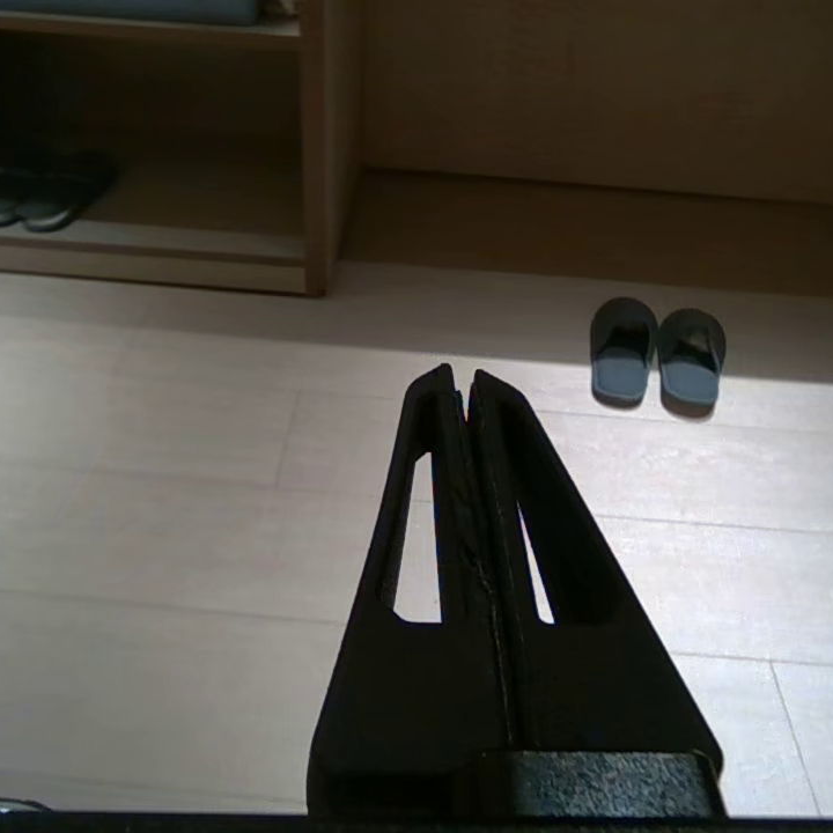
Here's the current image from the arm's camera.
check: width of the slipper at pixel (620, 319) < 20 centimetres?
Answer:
yes
